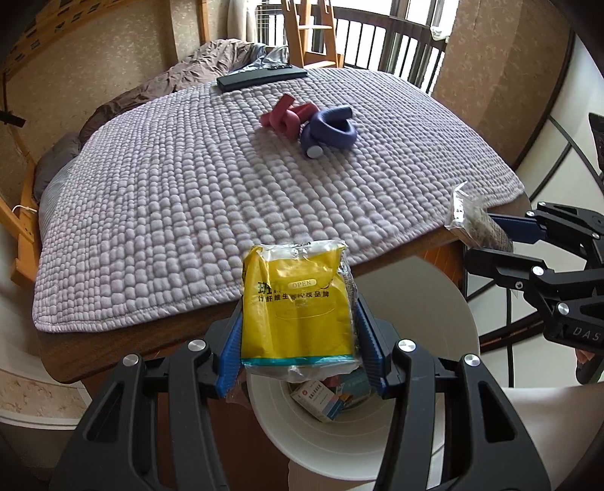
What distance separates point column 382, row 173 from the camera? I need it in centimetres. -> approx. 21.0 cm
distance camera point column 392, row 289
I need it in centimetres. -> approx. 28.5 cm
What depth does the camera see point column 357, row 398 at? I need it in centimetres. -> approx. 34.2 cm
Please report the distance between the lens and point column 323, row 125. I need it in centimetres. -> approx. 19.6 cm
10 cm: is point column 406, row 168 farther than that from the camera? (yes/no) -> yes
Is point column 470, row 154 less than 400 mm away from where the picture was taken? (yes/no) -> yes
